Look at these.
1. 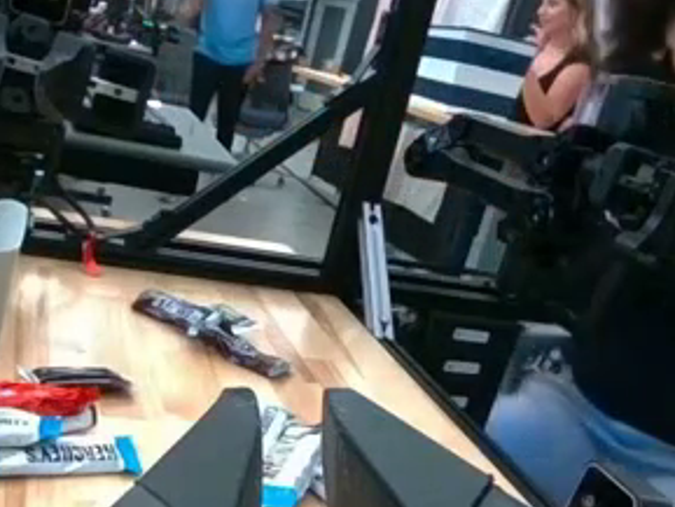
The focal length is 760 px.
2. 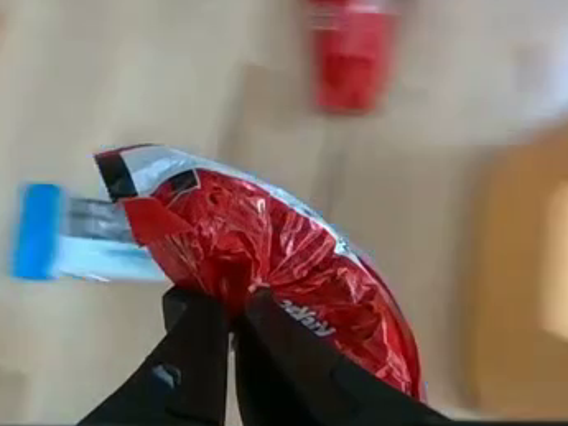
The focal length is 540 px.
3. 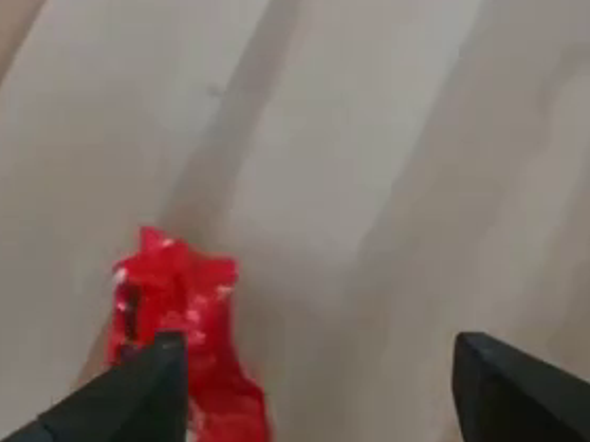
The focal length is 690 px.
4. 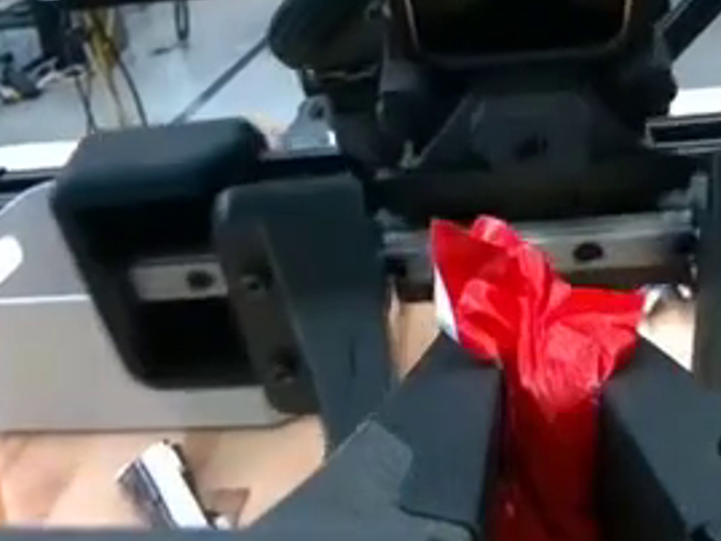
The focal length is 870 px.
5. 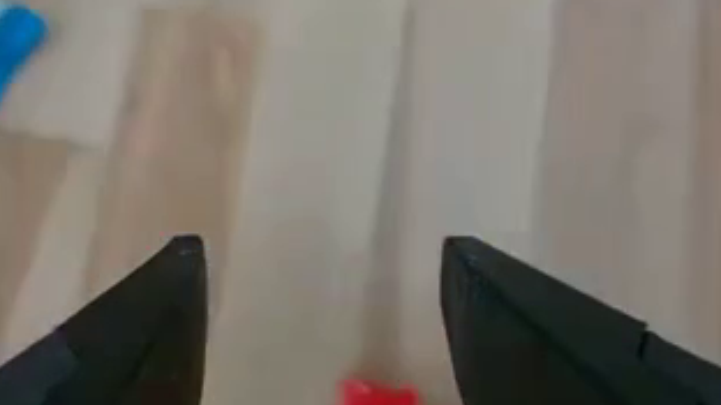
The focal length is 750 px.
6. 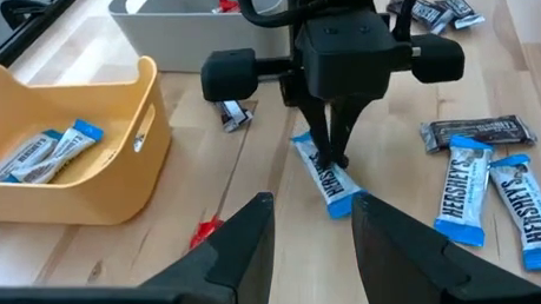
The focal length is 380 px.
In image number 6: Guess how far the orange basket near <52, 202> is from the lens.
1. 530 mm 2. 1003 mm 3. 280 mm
3
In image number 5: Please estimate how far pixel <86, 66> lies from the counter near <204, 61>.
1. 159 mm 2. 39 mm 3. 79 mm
2
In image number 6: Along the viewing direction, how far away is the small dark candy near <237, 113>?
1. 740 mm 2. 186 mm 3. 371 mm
3
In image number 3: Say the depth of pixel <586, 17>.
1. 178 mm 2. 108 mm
1
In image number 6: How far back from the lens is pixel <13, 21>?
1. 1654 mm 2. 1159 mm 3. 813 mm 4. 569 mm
4
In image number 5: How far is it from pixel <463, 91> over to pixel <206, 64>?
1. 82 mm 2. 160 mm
1
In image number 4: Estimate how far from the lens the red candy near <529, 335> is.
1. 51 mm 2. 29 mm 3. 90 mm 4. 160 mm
3
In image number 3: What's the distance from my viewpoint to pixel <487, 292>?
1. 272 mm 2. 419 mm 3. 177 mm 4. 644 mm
3
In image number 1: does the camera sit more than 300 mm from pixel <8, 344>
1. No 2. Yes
2
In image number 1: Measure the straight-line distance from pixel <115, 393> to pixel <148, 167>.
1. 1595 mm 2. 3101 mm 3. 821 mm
3
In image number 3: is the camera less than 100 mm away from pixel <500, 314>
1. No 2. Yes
1
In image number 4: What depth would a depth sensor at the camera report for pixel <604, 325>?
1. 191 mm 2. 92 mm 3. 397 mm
2
